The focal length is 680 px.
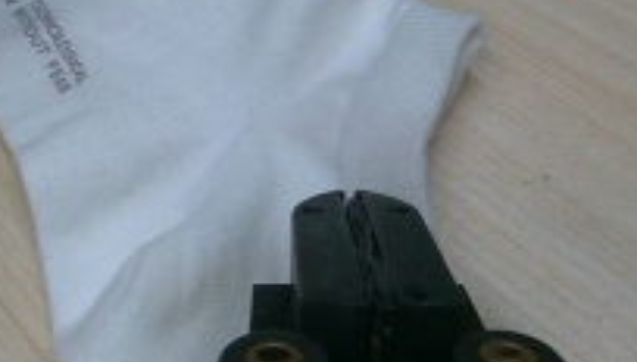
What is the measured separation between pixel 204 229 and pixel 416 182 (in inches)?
1.42

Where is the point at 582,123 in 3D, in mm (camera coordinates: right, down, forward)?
(49, -11, 130)

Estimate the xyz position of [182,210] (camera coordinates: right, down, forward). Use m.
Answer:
(-0.022, 0.005, 0.109)

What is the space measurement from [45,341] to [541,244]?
87mm

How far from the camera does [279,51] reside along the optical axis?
0.13 m

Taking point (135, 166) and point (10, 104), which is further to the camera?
point (10, 104)

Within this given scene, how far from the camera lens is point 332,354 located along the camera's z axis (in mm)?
75

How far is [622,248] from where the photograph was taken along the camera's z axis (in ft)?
0.39

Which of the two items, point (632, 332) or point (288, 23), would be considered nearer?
point (632, 332)

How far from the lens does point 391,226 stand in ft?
0.29

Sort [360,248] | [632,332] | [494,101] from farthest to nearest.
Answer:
[494,101], [632,332], [360,248]

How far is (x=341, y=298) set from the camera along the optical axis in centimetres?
7.5

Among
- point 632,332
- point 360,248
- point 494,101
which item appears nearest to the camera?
point 360,248

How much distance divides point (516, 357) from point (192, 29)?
9.5 cm

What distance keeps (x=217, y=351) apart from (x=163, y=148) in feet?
0.13

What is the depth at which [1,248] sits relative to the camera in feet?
0.40

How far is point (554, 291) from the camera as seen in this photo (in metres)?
0.11

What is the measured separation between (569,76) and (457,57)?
0.082 feet

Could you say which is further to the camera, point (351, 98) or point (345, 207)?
point (351, 98)

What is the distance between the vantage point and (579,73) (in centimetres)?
13.5

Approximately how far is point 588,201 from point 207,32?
79 millimetres

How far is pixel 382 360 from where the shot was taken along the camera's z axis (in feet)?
0.24

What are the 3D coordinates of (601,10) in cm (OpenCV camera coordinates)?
(5.8, -3.5, 14.2)
